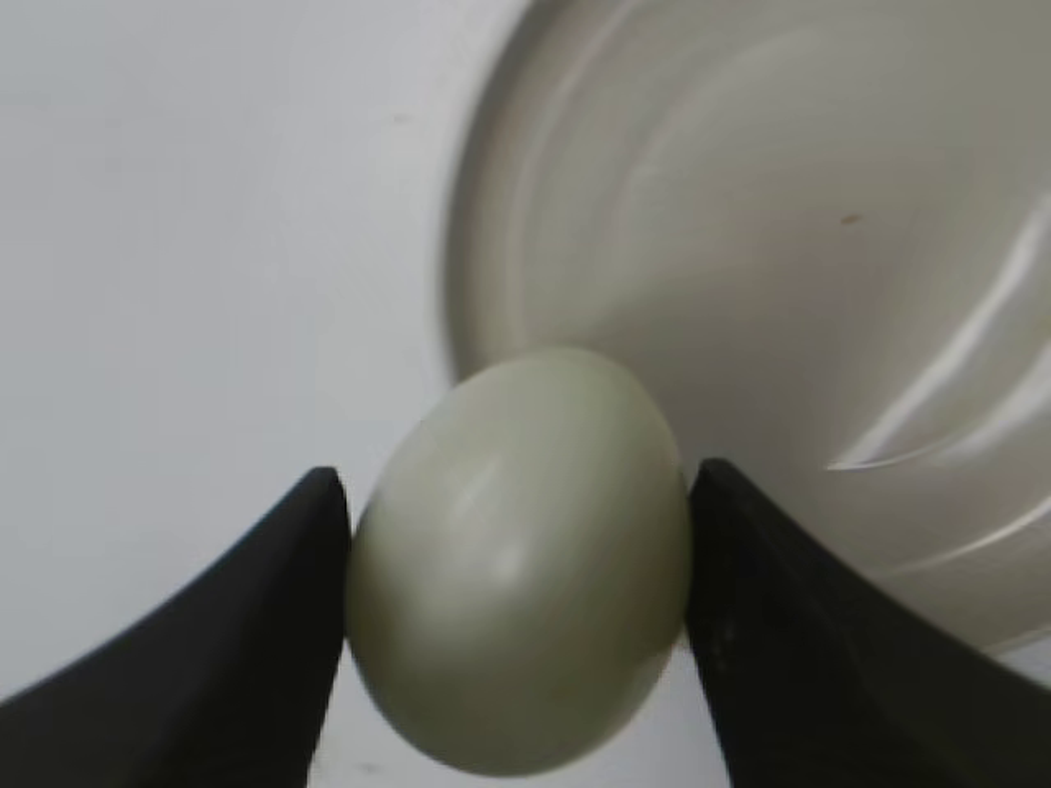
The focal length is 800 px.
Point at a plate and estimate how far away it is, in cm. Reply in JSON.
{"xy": [772, 215], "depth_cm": 18.7}
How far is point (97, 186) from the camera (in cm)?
23.7
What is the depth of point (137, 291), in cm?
24.1
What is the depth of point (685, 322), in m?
0.196
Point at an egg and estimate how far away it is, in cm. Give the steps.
Position in the image: (521, 557)
Edge pixels: (350, 563), (690, 563)
Apparent size = 690 - 350 = 340 px
Real size ~ 4.6 cm
Depth = focal length * real size / apparent size = 800 * 4.6 / 340 = 10.8 cm
